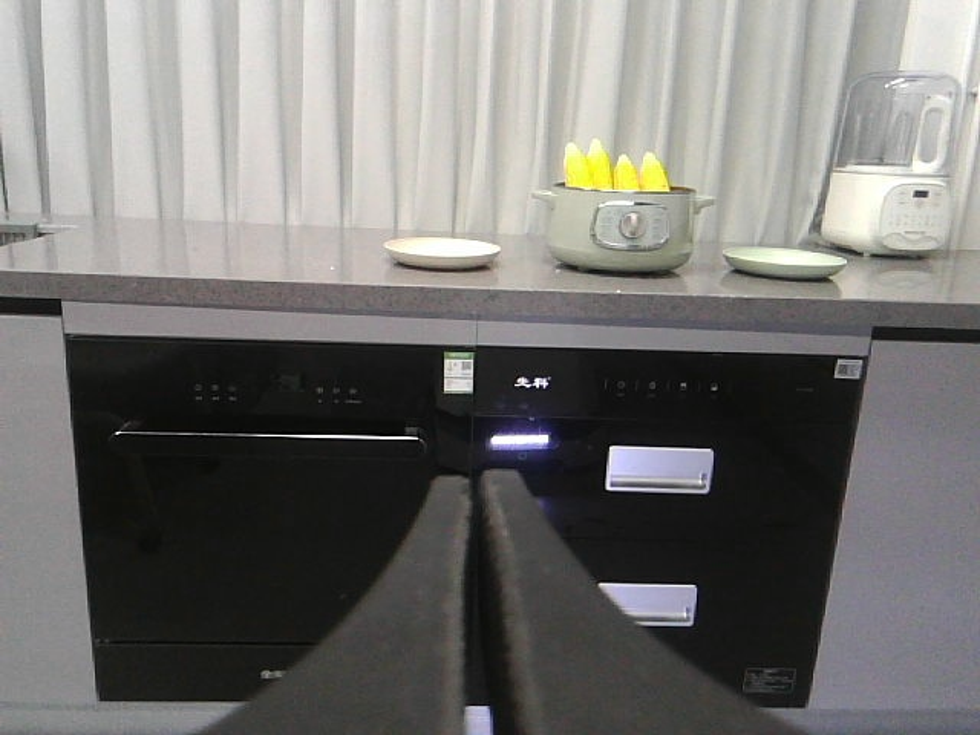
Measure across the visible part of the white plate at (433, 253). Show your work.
Real size: about 18.0 cm
Edges: (389, 253), (498, 253)
Apparent size = 498 - 389 = 109 px
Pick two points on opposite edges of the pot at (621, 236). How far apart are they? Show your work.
Real size: about 12.3 cm
Edges: (621, 269), (623, 191)
Apparent size = sqrt((623 - 621)^2 + (269 - 191)^2) = 78 px
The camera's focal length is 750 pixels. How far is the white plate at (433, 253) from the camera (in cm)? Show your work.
Distance from the camera = focal length * real size / apparent size = 750 * 18.0 / 109 = 123.9 cm
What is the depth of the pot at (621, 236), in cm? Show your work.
Distance from the camera = focal length * real size / apparent size = 750 * 12.3 / 78 = 118.3 cm
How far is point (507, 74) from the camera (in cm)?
162.9
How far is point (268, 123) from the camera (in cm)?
161.4
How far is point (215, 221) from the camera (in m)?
1.684
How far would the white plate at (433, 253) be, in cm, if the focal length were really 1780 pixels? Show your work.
Distance from the camera = focal length * real size / apparent size = 1780 * 18.0 / 109 = 293.9 cm
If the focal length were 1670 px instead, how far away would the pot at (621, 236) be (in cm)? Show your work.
Distance from the camera = focal length * real size / apparent size = 1670 * 12.3 / 78 = 263.3 cm
